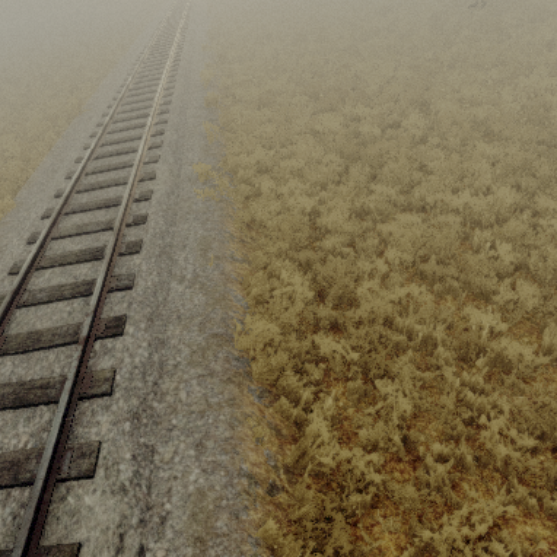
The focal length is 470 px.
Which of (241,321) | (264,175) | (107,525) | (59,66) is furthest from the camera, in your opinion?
(59,66)

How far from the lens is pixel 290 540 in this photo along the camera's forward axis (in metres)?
4.31

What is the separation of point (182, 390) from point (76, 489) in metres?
1.62

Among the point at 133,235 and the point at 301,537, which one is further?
the point at 133,235

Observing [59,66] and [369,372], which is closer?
[369,372]

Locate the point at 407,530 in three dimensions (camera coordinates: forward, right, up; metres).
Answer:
(4.79, 1.22, -2.44)

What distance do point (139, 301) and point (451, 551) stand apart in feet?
16.2

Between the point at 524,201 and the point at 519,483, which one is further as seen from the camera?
the point at 524,201

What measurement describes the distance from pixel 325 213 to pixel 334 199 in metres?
0.50

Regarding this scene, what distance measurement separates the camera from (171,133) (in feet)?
43.7

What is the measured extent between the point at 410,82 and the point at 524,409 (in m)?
11.9

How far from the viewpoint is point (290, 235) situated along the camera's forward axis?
8.36 meters

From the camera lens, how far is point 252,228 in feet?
31.4

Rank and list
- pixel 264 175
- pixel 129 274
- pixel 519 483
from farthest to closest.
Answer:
pixel 264 175 → pixel 129 274 → pixel 519 483

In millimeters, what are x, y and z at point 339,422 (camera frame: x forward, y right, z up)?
(5785, 689, -1720)

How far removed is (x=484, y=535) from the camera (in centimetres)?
472

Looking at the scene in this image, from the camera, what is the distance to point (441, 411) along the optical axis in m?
5.60

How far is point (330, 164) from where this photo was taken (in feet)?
36.7

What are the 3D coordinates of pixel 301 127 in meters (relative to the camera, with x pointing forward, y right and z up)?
(13.14, 0.56, 4.22)

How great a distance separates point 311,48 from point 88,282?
681 inches

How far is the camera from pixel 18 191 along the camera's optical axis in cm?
1243

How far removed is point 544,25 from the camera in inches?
725

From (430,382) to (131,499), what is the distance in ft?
12.3
